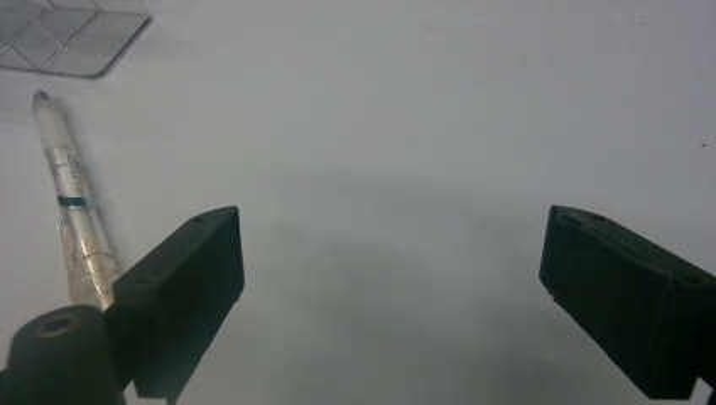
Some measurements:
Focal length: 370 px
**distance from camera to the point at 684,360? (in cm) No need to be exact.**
About 6 cm

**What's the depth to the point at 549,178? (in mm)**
About 138 mm

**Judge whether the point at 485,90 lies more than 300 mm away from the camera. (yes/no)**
No

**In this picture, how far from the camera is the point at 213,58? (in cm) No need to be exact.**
About 20 cm

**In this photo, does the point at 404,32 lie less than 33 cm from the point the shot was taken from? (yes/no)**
Yes

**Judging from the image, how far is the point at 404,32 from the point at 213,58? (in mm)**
About 104 mm

